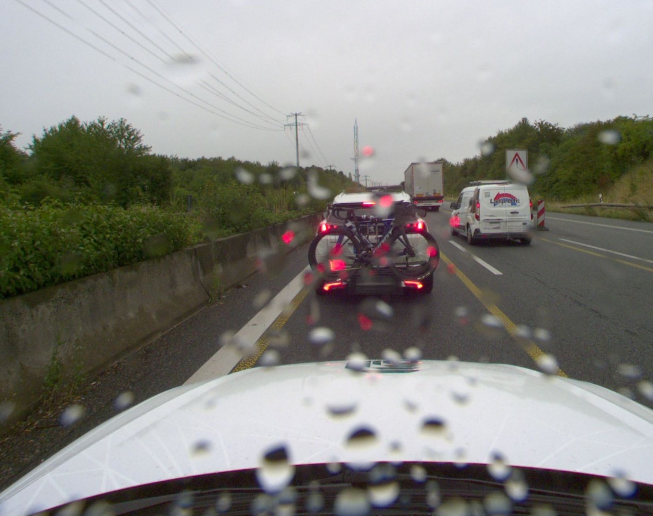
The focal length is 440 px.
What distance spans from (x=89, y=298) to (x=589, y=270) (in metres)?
7.89

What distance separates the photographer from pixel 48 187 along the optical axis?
33799 millimetres

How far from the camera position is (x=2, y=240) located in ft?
11.4

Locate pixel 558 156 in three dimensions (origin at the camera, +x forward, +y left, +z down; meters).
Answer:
(42.76, -24.22, -10.27)

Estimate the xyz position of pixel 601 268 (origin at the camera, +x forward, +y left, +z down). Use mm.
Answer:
(8142, -5348, 206)

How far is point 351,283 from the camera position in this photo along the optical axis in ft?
18.6

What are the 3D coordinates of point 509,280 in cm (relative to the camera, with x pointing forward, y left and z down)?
(741, -317, 37)

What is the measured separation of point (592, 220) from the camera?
2079cm

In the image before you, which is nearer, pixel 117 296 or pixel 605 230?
pixel 117 296

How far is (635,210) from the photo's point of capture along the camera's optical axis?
1993cm

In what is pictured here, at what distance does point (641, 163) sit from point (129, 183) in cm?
4543

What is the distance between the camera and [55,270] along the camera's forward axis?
3.99 metres

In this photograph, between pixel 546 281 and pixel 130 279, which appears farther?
pixel 546 281

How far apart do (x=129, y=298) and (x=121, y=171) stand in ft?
137

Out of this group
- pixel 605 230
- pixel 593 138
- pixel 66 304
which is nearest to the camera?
pixel 66 304

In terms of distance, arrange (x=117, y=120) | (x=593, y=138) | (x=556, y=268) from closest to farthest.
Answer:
1. (x=556, y=268)
2. (x=593, y=138)
3. (x=117, y=120)

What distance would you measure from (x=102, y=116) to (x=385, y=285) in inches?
1671

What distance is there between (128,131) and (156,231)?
42.1m

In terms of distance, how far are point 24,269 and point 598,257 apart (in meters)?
10.4

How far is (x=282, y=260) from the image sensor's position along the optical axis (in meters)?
10.7

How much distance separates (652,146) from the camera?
3170 cm

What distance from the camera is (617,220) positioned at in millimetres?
20202

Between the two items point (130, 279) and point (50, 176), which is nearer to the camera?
point (130, 279)
